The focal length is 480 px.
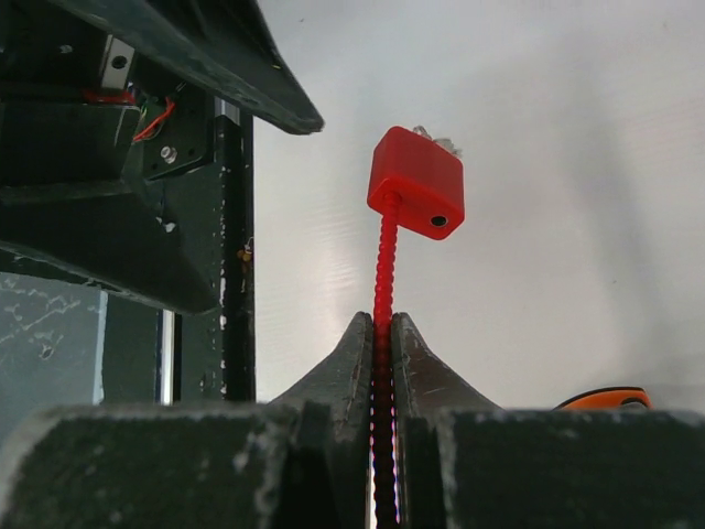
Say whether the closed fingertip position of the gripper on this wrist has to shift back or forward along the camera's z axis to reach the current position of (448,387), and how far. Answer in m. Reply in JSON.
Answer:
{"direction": "back", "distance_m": 0.063}

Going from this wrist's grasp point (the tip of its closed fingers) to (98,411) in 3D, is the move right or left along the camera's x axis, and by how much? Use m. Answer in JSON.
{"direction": "left", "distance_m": 0.028}

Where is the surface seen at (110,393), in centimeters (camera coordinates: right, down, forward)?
(-18.4, 9.9, 37.3)

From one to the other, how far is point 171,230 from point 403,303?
0.693 ft

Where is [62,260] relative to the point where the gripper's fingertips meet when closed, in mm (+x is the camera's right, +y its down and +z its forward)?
(-114, -19, 28)

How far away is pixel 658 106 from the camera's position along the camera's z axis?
0.252 metres

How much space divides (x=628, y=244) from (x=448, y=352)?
11.4 cm

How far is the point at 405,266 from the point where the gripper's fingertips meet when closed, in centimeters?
15.1

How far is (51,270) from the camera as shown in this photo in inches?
7.08

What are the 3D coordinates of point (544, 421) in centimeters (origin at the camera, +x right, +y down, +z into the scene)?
(1.4, 1.1, 3.3)

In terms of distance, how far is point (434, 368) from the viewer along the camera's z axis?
3.79 inches

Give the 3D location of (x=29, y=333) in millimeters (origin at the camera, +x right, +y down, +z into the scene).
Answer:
(-287, 61, 439)

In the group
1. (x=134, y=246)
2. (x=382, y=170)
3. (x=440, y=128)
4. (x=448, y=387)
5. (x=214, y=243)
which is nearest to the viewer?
(x=448, y=387)

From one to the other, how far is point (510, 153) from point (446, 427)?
0.913 feet

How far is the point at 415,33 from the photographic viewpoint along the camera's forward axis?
1.112 ft

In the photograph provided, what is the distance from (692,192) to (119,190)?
11.02 inches

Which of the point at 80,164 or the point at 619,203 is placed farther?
the point at 619,203

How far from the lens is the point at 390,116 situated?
331mm

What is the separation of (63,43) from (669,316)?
28.6 centimetres

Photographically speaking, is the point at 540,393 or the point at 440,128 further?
the point at 440,128

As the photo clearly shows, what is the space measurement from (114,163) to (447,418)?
21.5 centimetres

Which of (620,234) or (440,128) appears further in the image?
(440,128)

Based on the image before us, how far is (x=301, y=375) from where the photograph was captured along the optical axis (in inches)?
12.24

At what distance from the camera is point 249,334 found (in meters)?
0.346

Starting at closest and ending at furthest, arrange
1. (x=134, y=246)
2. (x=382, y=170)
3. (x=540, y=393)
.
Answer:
(x=382, y=170)
(x=134, y=246)
(x=540, y=393)

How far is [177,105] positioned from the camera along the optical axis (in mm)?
419

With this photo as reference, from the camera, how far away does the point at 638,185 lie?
0.810ft
